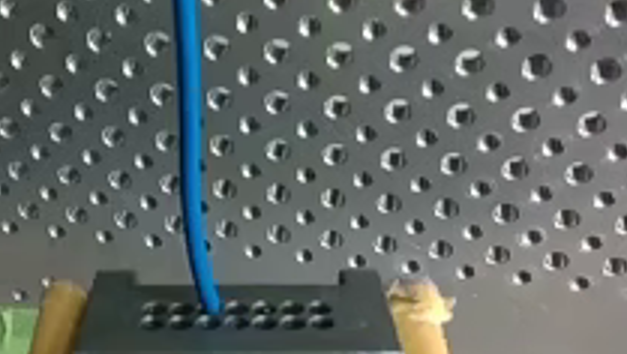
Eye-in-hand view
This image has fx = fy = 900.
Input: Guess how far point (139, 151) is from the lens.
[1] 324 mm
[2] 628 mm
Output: 1
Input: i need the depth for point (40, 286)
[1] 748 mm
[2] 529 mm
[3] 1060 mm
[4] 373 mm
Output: 4
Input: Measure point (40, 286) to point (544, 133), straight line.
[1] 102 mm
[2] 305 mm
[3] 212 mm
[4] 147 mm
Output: 3
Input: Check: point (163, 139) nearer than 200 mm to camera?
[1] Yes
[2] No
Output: 2
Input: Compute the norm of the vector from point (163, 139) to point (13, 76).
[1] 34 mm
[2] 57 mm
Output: 2
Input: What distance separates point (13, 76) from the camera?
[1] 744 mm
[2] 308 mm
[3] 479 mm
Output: 2
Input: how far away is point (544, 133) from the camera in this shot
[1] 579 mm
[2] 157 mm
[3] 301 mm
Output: 3
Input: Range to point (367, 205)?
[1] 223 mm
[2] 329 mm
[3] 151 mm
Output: 2
